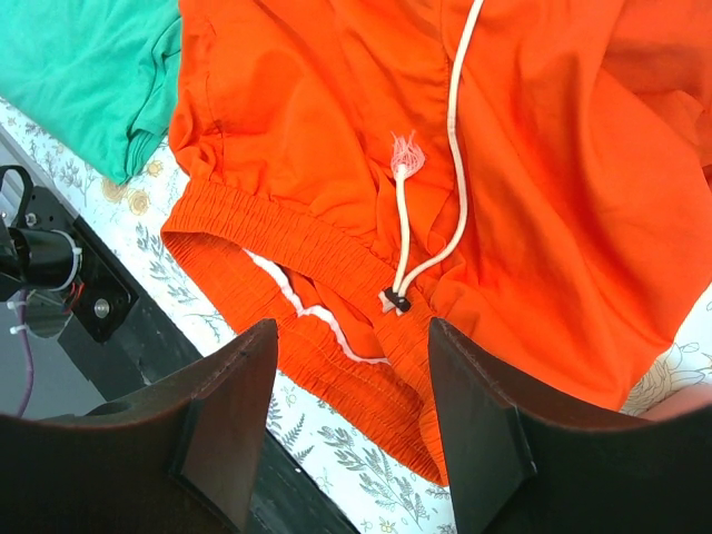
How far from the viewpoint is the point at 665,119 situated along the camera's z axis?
9.90 inches

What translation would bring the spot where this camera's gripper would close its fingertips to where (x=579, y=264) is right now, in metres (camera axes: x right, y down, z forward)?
(0.127, -0.024, 0.097)

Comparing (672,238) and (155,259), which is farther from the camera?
(155,259)

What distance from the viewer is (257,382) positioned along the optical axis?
0.389ft

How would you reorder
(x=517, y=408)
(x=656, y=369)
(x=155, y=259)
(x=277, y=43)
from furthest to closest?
1. (x=155, y=259)
2. (x=277, y=43)
3. (x=656, y=369)
4. (x=517, y=408)

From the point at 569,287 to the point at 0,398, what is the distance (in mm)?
617

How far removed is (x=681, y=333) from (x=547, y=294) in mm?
104

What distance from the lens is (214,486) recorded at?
0.08 meters

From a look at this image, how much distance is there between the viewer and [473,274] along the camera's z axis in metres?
0.31

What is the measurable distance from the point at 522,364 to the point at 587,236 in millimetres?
95

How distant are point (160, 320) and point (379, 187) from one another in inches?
10.32

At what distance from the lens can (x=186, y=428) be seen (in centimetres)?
7.1

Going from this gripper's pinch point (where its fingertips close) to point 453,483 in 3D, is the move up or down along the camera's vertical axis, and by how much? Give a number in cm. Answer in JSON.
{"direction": "down", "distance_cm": 3.5}

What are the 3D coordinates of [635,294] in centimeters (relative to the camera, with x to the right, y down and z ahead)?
(16.9, 1.4, 26.2)

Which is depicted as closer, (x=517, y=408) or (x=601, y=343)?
(x=517, y=408)

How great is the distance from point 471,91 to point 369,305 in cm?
17.2

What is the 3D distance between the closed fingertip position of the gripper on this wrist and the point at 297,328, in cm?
20.7

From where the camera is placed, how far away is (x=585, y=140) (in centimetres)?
23.6

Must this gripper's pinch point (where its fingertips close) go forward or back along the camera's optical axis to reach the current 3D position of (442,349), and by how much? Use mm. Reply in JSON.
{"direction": "back", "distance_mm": 24}

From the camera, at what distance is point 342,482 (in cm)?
36.3

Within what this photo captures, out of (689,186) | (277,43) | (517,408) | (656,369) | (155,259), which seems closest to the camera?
(517,408)

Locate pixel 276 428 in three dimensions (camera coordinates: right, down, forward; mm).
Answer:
(-71, 139, 386)

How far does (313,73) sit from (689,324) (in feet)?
1.03

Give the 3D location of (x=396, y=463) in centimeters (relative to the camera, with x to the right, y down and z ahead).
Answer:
(3.2, 15.3, 34.8)

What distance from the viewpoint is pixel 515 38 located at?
263 millimetres

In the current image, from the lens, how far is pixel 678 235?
239 mm

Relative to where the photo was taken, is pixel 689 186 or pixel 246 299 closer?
pixel 689 186
